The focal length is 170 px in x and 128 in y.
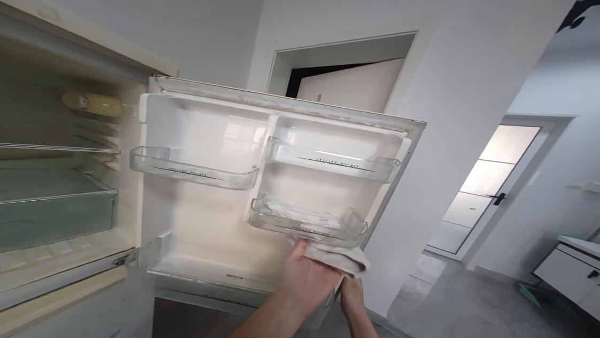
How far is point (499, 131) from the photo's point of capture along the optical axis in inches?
76.44

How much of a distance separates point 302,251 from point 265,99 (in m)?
0.343

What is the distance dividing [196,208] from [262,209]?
0.606 feet

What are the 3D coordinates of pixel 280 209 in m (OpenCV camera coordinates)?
(-0.040, 0.108, 0.326)

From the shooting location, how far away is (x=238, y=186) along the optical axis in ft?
0.865

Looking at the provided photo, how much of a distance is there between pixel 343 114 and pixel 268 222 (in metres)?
0.269

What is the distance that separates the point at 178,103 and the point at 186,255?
1.502 feet

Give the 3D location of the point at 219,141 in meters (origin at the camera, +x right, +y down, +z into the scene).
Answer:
(-0.168, -0.076, 0.343)

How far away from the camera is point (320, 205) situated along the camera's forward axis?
0.353m

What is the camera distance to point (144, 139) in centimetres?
26.6

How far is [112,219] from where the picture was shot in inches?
18.26

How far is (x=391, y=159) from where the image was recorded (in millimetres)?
267

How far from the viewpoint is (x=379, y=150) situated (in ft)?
1.042

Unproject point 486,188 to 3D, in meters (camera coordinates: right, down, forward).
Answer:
(2.214, 0.322, 2.098)

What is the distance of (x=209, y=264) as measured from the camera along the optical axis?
1.221 feet

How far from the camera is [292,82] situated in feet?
4.756
